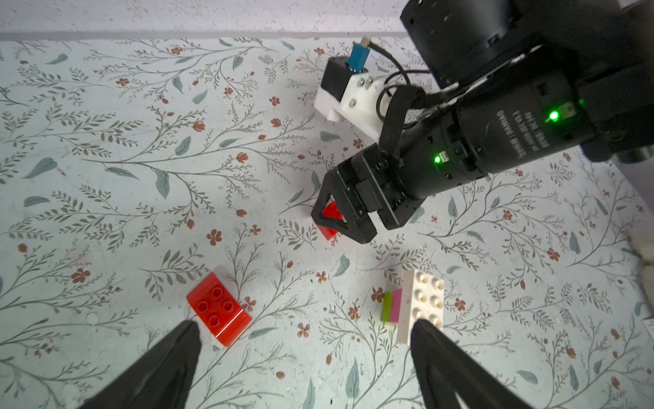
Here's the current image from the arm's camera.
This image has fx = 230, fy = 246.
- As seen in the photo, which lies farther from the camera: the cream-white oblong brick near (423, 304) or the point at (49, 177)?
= point at (49, 177)
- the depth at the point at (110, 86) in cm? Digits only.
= 30.7
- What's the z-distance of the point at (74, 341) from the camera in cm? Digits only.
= 20.1
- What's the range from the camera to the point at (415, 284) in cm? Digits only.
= 21.8
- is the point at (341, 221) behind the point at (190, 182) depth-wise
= no
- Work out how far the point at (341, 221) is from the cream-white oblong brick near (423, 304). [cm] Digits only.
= 10.4
